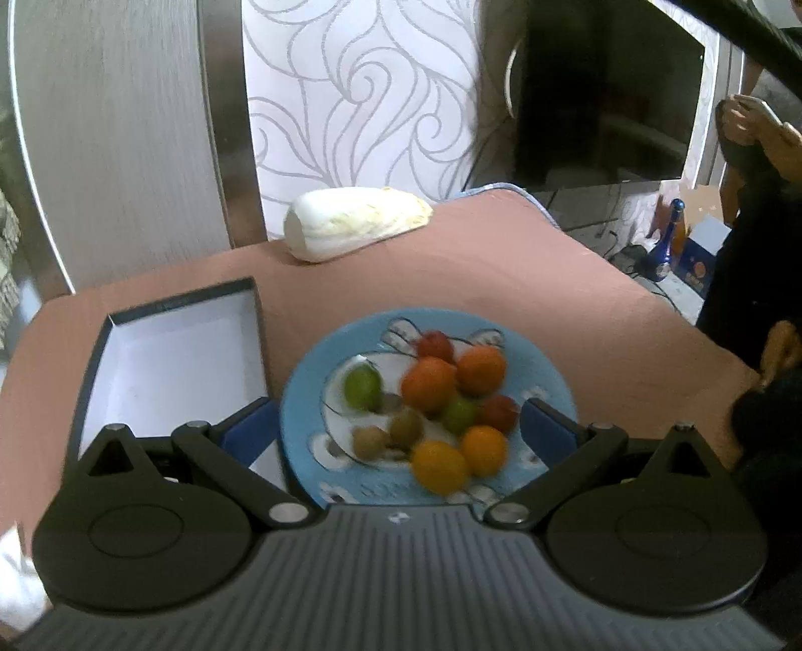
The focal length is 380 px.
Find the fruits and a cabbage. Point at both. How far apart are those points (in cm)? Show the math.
Fruits: at (430, 406), depth ≈ 25.7 cm
Cabbage: at (356, 223), depth ≈ 42.6 cm
Offset in the image plane ≈ 18.5 cm
Depth offset = 42.6 - 25.7 = 16.9 cm
Distance = √(offset in the image plane² + depth offset²) = √(18.5² + 16.9²) = 25.1 cm
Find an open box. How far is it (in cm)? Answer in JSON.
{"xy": [170, 361], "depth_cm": 30.7}
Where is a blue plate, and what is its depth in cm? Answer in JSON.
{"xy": [546, 370], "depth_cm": 27.3}
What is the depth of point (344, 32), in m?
0.446
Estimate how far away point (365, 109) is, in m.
0.543
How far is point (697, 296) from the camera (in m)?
1.059
